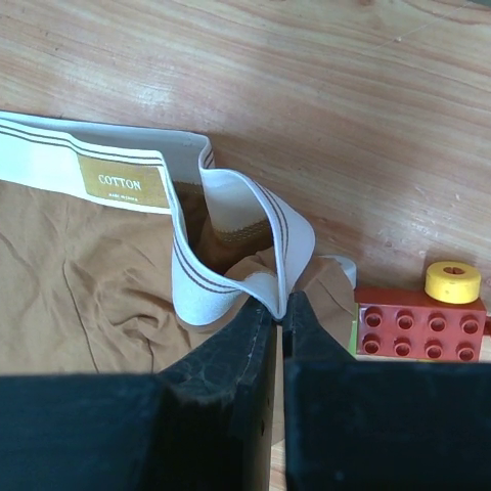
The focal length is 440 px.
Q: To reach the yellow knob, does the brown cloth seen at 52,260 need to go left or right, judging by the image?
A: Right
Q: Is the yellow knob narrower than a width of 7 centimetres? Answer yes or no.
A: Yes
